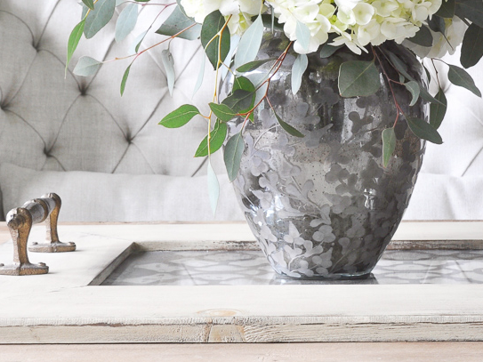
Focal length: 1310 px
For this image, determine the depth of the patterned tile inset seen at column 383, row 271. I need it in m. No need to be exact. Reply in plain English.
The patterned tile inset seen at column 383, row 271 is at a depth of 1.60 m.
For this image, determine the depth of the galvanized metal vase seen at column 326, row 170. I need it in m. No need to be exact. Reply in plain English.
The galvanized metal vase seen at column 326, row 170 is at a depth of 1.46 m.
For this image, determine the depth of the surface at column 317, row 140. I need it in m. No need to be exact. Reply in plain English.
The surface at column 317, row 140 is at a depth of 1.45 m.
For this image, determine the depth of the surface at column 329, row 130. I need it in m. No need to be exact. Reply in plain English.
The surface at column 329, row 130 is at a depth of 1.45 m.
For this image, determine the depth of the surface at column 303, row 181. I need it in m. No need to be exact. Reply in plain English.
The surface at column 303, row 181 is at a depth of 1.47 m.
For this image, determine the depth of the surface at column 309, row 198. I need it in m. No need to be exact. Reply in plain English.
The surface at column 309, row 198 is at a depth of 1.47 m.
